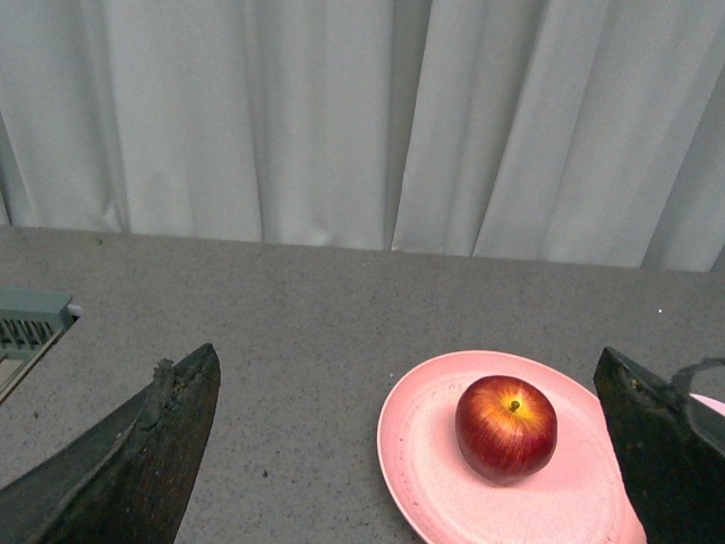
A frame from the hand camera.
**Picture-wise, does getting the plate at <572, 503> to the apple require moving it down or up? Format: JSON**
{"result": "up"}

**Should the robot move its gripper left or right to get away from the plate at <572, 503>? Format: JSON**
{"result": "left"}

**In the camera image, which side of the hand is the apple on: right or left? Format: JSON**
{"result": "right"}

